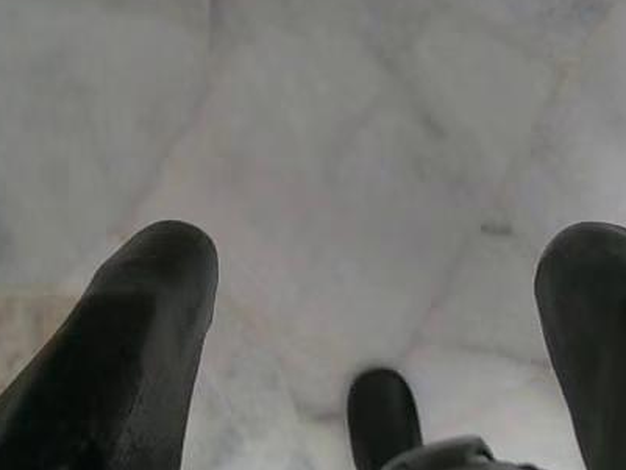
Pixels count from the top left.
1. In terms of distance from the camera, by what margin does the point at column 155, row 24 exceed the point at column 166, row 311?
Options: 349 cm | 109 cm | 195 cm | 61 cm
61 cm
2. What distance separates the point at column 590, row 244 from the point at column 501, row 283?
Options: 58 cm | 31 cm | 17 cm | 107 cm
58 cm
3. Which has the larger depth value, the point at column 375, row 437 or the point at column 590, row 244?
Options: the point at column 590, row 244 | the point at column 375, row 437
the point at column 375, row 437
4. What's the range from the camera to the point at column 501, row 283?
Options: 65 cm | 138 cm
65 cm
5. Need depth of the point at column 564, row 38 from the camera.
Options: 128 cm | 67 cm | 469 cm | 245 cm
67 cm
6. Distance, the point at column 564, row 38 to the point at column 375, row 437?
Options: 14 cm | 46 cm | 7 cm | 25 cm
46 cm
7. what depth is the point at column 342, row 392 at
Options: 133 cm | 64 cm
64 cm
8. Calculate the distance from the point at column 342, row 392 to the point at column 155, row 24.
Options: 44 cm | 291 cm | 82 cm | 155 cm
44 cm
